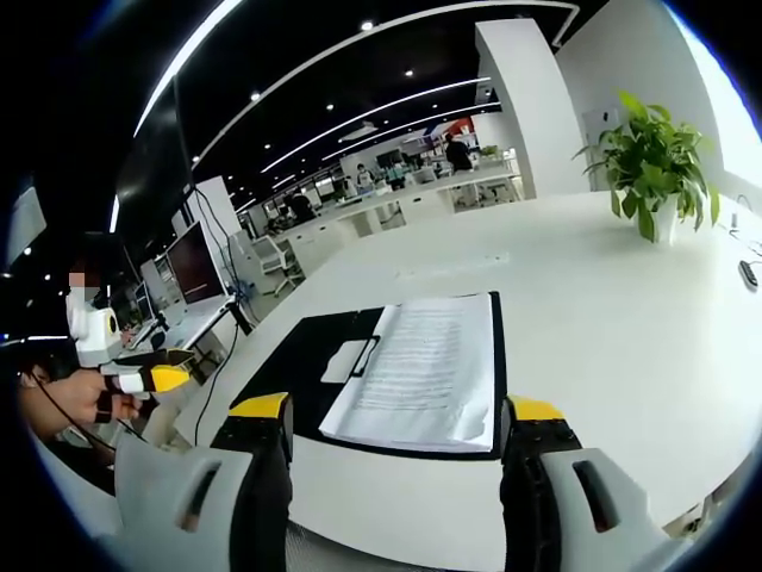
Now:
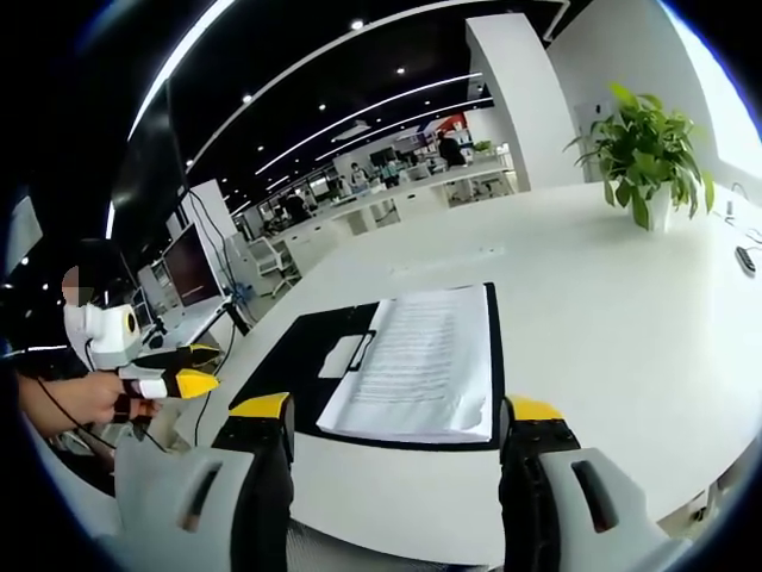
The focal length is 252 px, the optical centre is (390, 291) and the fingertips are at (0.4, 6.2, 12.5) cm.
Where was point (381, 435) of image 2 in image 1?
[384, 442]
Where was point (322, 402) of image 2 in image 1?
[324, 406]
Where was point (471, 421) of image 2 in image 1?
[473, 431]
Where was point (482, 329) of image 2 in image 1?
[487, 338]
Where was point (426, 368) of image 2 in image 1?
[430, 377]
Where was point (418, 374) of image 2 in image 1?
[422, 382]
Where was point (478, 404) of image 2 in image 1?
[480, 415]
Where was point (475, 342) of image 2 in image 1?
[479, 352]
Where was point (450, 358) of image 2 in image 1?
[454, 367]
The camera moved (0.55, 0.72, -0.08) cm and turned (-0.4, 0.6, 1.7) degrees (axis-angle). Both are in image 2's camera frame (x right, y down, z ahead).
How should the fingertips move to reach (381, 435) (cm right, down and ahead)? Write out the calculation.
Match in image 1: (384, 442)
Lens distortion: too large to triangulate
Depth ≈ 25.0 cm
Right of the camera ≈ -1.0 cm
Down from the camera ≈ 16.2 cm
From the fingertips = (right, down, depth) - fingertips = (-1.0, 16.2, 25.0) - (0.4, 6.2, 12.5) = (-1.4, 10.0, 12.5) cm
Between the fingers? no
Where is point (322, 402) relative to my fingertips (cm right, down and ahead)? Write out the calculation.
Match in image 1: (324, 406)
Lens distortion: small
Corrected for the turn = (324, 406) rotated by (0.4, -0.6, -1.7) degrees = (325, 406)
Disparity in y = 406 - 402 = 4 px, too small to triangulate
Depth ≈ 33.9 cm
Right of the camera ≈ -10.2 cm
Down from the camera ≈ 16.5 cm
From the fingertips = (right, down, depth) - fingertips = (-10.2, 16.5, 33.9) - (0.4, 6.2, 12.5) = (-10.6, 10.3, 21.4) cm
Between the fingers? no
